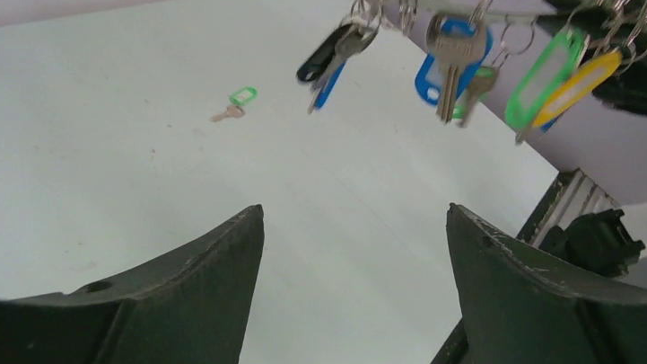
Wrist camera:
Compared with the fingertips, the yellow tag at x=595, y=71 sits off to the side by 11.7 cm to the right.
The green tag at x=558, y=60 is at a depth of 19.6 cm.
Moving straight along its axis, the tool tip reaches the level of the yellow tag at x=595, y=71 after 7.2 cm.
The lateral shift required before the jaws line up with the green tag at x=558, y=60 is 10.4 cm to the right.
